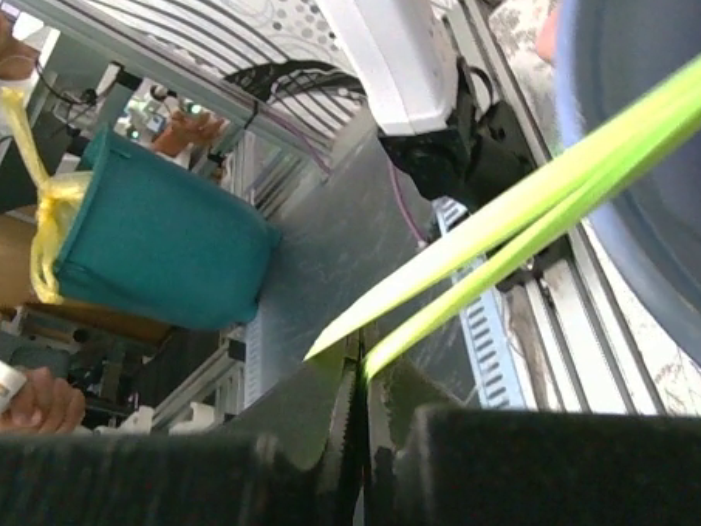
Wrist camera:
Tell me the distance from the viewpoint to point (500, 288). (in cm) 52.1
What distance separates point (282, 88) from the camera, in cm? 84.4
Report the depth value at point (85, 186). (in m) 0.784
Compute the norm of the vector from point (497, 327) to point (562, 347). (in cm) 6.6
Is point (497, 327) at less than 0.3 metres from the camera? No.
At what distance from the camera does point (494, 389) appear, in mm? 491
